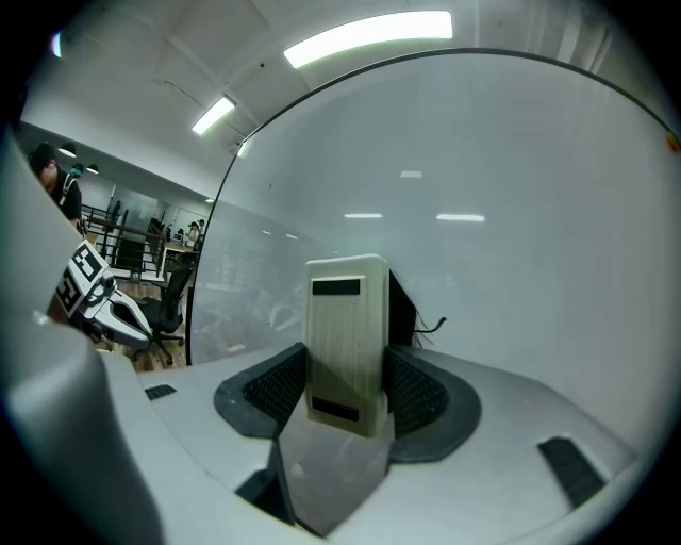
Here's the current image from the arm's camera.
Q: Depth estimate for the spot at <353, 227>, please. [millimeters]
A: 140 mm
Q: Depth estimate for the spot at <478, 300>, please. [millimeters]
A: 82 mm
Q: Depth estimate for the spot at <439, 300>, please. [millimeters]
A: 95 mm
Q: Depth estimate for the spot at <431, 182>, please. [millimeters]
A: 107 mm
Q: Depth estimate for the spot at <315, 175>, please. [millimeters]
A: 182 mm
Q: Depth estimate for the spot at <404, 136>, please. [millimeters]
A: 124 mm
